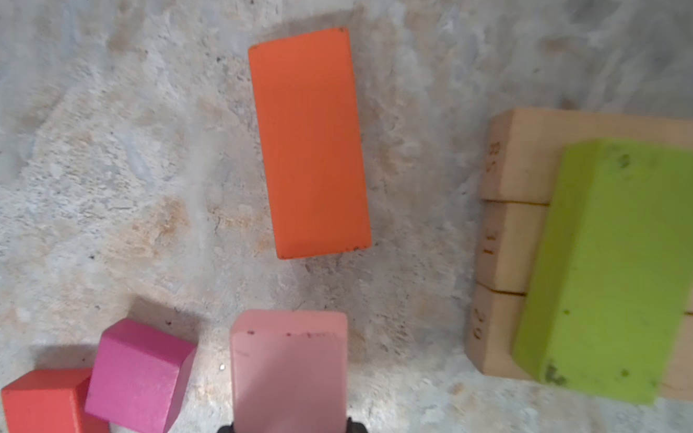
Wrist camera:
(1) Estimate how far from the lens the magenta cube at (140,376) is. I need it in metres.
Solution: Its depth is about 0.106 metres.
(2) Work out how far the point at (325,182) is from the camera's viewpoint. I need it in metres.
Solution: It's about 0.106 metres away.
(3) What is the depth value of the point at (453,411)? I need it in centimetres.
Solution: 12.9 centimetres or so.
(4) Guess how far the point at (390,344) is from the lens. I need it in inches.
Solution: It's 4.9 inches away.
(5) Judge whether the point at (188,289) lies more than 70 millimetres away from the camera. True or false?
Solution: true
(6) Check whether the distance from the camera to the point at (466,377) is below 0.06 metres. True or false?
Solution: false
